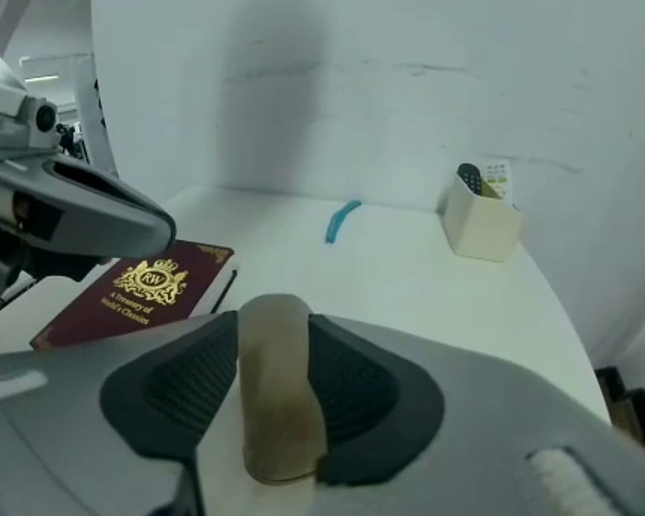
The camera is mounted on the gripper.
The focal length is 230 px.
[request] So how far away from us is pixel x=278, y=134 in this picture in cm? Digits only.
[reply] 42.7
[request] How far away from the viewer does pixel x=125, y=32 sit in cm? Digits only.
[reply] 28.0
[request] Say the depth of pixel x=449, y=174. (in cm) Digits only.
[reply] 41.5
